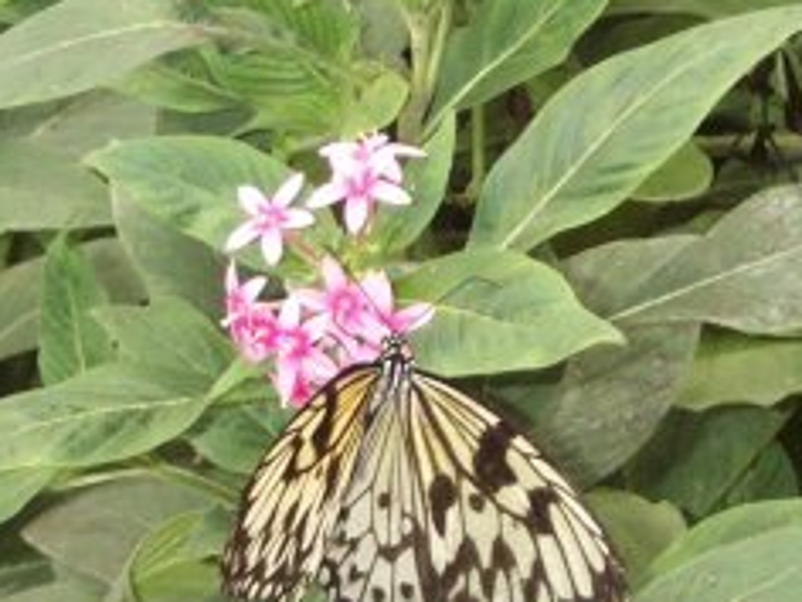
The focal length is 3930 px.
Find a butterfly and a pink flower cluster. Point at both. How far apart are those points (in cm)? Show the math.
Butterfly: pixel (423, 522), depth ≈ 81.9 cm
Pink flower cluster: pixel (338, 294), depth ≈ 83.4 cm
Offset in the image plane ≈ 5.2 cm
Depth offset = 83.4 - 81.9 = 1.5 cm
Distance = √(offset in the image plane² + depth offset²) = √(5.2² + 1.5²) = 5.4 cm
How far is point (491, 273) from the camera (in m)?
0.832
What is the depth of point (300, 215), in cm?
83.7
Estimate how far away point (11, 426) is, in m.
0.851
